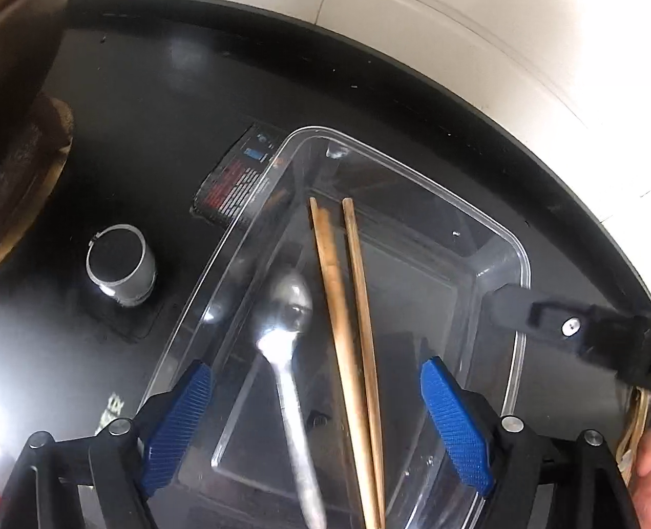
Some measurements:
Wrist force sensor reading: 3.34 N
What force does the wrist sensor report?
The wrist sensor reports a force of 3.34 N.
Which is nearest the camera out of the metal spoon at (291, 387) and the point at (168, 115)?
the metal spoon
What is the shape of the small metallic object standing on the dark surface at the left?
Cylindrical
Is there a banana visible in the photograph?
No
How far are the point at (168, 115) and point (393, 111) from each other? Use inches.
approximately 8.7 in
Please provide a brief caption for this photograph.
Utensils in a clear container
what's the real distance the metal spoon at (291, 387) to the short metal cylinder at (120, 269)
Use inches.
approximately 4.8 in
